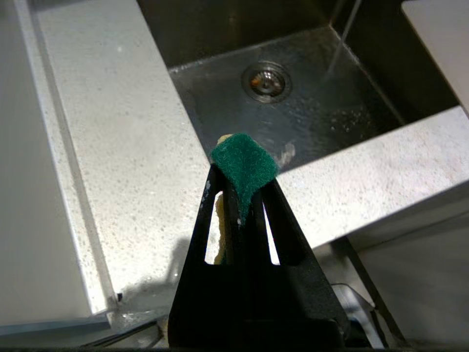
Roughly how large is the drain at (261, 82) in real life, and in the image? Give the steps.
Physical span ≈ 11.9 cm
Opposite edges: (242, 82), (290, 82)
Span in pixels = 290 - 242 = 48 px
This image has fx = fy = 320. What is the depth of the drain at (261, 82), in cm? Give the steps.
Distance from the camera = focal length · physical span / span in pixels = 320 · 11.9 / 48 = 79.3 cm
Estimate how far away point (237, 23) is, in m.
0.705
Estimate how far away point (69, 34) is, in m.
0.448
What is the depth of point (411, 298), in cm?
95.4
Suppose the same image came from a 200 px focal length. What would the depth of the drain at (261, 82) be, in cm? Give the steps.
Distance from the camera = focal length · physical span / span in pixels = 200 · 11.9 / 48 = 49.6 cm
